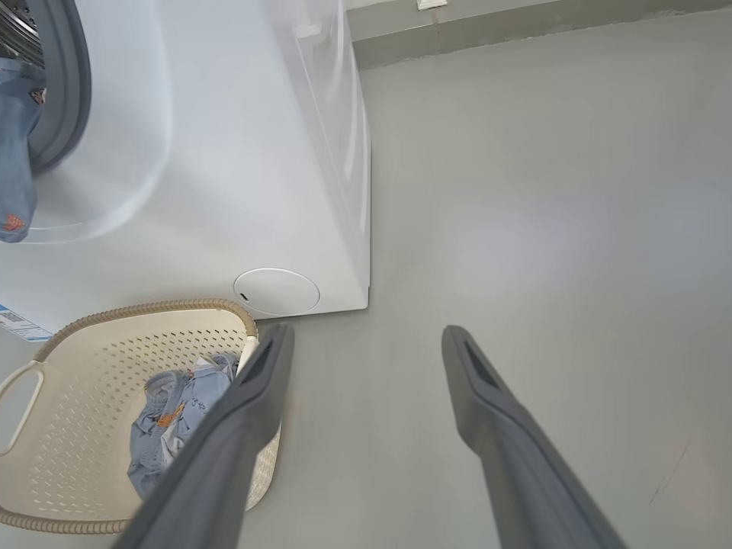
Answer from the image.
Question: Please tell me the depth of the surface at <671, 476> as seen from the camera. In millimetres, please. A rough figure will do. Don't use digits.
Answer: Three hundred forty-two millimetres.

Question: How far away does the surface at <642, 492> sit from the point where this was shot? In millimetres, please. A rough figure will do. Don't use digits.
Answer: Three hundred forty millimetres.

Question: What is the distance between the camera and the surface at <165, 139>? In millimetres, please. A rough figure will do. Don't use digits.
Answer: Two hundred eighty-nine millimetres.

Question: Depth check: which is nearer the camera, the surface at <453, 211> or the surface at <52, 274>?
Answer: The surface at <52, 274>.

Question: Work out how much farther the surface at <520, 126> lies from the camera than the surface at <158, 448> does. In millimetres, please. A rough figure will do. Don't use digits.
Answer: Two hundred sixty-seven millimetres.

